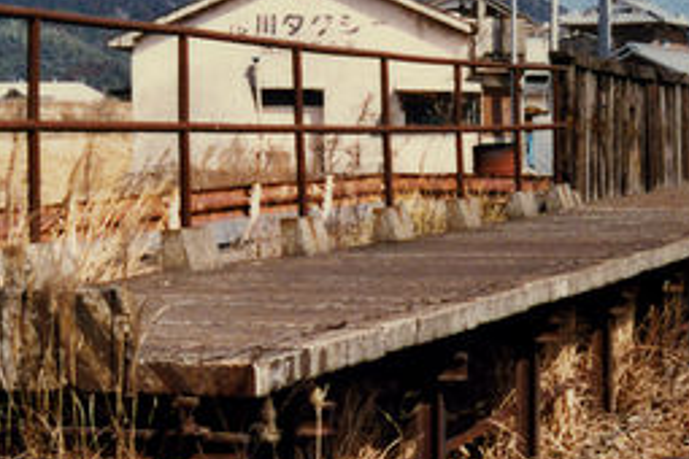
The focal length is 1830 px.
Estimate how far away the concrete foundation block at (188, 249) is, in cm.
1020.3
